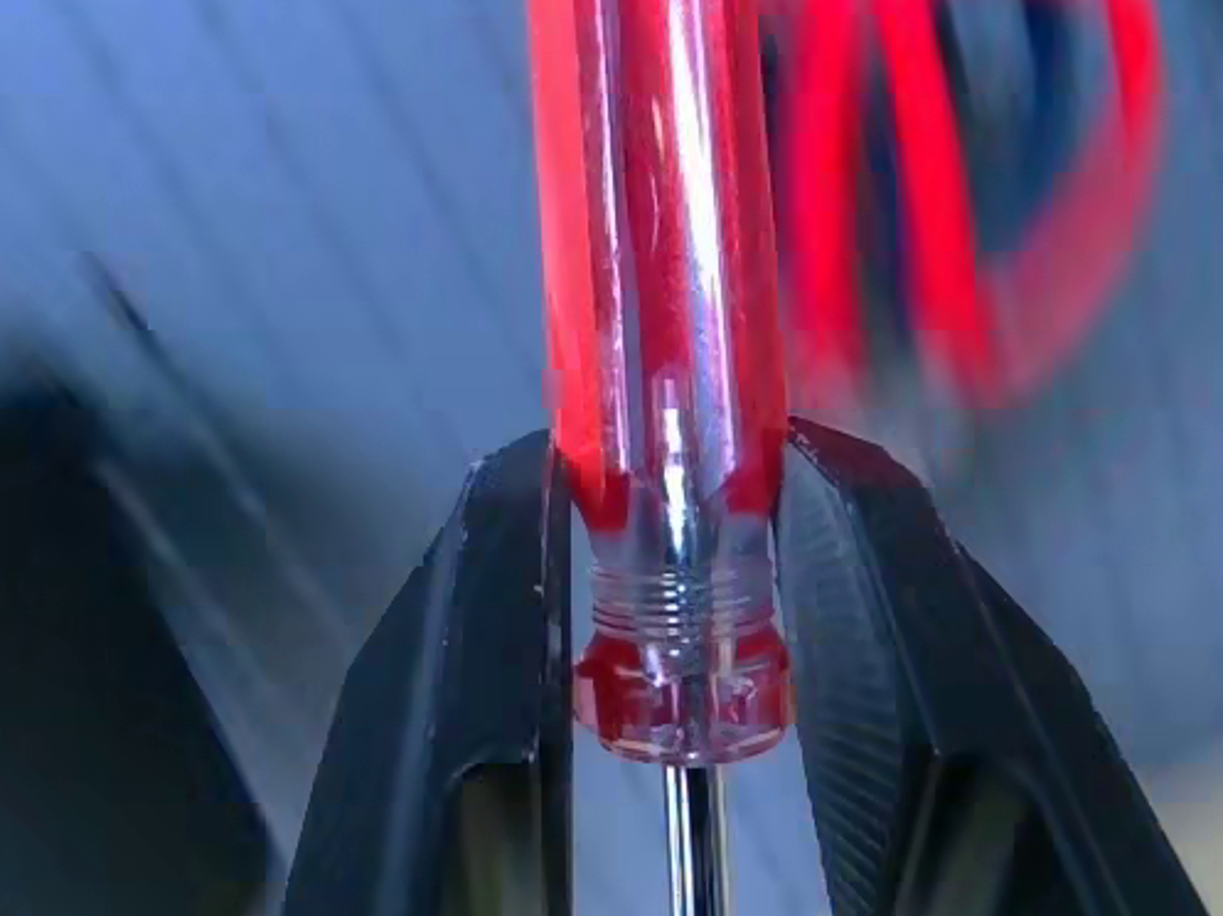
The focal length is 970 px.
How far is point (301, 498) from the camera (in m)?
0.287
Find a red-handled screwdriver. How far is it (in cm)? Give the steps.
Position in the image: (658, 249)
Edge pixels: (555, 409), (783, 392)
Span in pixels = √((783 − 555)² + (409 − 392)²) = 229 px
Physical span ≈ 2.3 cm
Depth = focal length × physical span ÷ span in pixels = 970 × 2.3 ÷ 229 = 9.7 cm
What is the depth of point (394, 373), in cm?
27.5
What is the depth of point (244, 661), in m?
0.305
